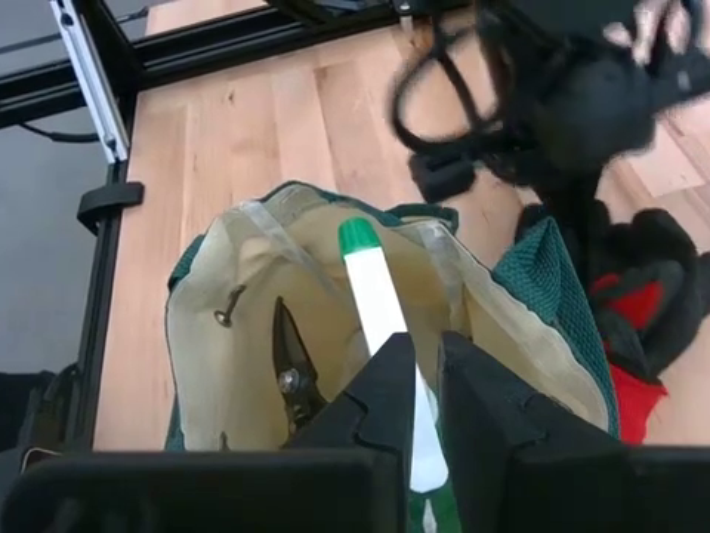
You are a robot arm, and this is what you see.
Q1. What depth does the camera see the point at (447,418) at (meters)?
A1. 0.094 m

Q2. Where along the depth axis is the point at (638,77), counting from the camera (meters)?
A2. 0.206 m

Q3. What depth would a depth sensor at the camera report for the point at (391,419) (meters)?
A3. 0.066 m

